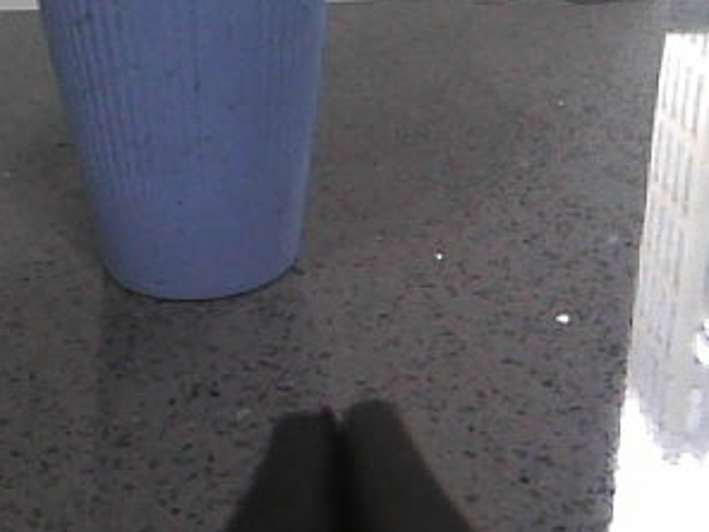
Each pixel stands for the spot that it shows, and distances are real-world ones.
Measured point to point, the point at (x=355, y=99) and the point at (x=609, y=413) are 0.214 m apart.
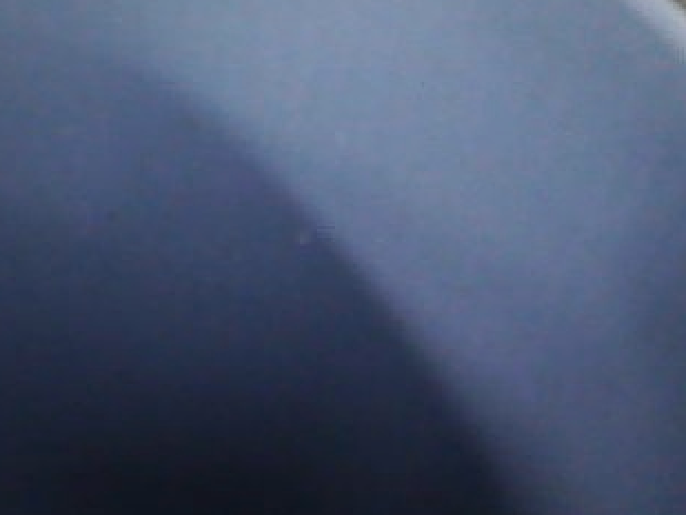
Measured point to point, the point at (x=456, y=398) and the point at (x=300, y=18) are 0.045 m apart.
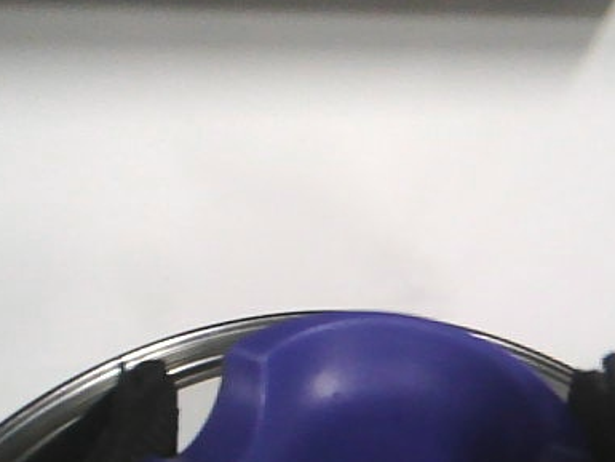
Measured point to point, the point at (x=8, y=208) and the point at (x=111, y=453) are 0.328 m apart.
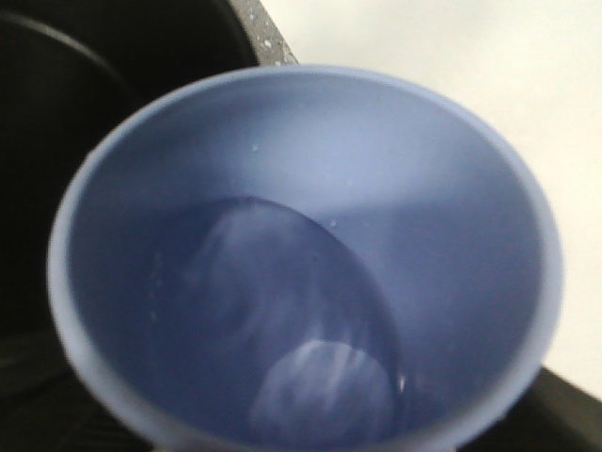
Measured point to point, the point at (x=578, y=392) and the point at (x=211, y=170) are 0.081 m apart.
